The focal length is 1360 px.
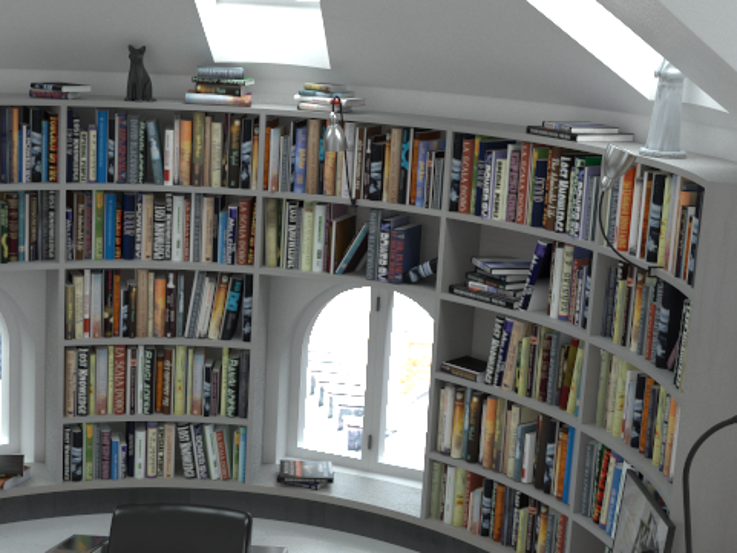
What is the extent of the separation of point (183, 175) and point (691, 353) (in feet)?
9.25

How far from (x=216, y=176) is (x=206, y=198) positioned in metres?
0.13

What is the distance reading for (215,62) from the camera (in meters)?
6.61

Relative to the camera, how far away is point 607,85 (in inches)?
223

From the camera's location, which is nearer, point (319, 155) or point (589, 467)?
point (589, 467)

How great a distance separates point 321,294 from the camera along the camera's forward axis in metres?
7.04

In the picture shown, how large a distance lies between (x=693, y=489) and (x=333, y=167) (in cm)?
248

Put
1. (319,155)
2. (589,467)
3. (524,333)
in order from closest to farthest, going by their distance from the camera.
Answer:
(589,467)
(524,333)
(319,155)

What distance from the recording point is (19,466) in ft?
21.7

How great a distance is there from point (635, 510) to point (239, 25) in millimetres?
3024

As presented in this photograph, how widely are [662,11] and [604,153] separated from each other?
2.08m

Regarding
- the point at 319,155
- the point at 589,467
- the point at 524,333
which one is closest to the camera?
the point at 589,467

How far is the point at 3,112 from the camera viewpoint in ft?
20.3

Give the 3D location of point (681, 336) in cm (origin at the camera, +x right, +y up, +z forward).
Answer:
(112, -21, 488)

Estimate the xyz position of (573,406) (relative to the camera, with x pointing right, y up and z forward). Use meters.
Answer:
(0.88, -0.56, 5.81)

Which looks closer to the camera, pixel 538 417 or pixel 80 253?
pixel 538 417

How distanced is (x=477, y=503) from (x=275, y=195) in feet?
5.70

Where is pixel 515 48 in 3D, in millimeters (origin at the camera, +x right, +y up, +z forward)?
(624, 970, 5792)

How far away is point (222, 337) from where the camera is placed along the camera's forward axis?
669 cm

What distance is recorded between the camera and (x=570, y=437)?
579cm

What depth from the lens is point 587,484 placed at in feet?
18.7

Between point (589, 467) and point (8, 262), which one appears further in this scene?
point (8, 262)

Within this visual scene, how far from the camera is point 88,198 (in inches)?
256
